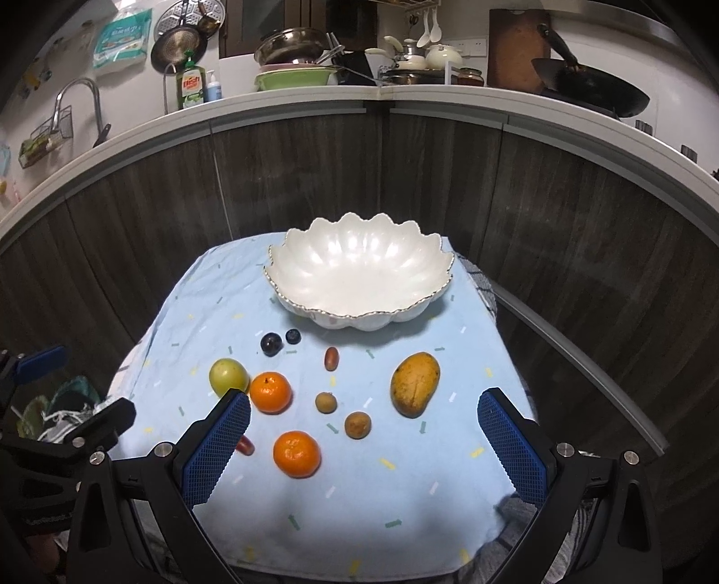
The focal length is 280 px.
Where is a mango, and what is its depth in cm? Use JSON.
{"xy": [414, 390], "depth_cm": 27.5}
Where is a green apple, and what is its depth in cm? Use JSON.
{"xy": [228, 376], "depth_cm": 27.6}
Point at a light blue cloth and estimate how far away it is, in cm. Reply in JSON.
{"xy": [360, 503], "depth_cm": 20.8}
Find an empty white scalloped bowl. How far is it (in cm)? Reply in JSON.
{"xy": [360, 274], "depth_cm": 47.3}
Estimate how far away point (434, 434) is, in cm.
26.1
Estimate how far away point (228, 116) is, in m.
0.443
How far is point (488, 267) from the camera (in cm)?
54.0
